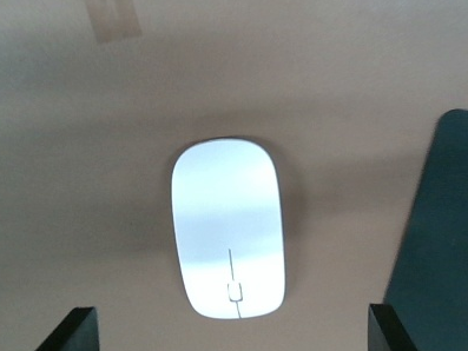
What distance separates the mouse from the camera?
250 millimetres

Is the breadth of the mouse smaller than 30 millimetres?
no

